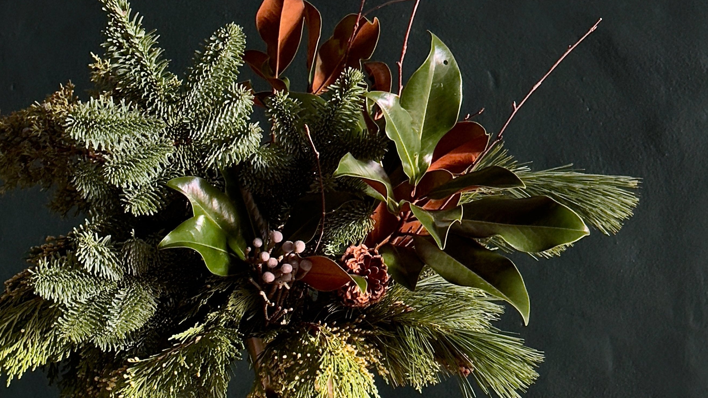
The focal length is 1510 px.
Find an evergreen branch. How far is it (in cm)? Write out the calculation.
Position in the image: (573, 189)
Edge pixels: (479, 161), (633, 208)
Size in the image = sqrt((633 - 479)^2 + (208 - 161)^2) = 161 px
Real size: about 16.5 cm
Depth = focal length * real size / size in the image = 1510 * 16.5 / 161 = 154.8 cm
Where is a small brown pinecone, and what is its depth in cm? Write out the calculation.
Position in the image: (369, 271)
Edge pixels: (363, 305), (365, 245)
Size in the image = sqrt((365 - 363)^2 + (305 - 245)^2) = 60 px
Real size: about 5.9 cm
Depth = focal length * real size / size in the image = 1510 * 5.9 / 60 = 148.5 cm
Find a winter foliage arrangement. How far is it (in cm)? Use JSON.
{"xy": [263, 230], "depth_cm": 151.4}
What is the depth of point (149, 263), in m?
1.494
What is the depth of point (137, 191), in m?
1.451
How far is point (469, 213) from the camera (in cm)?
145.9
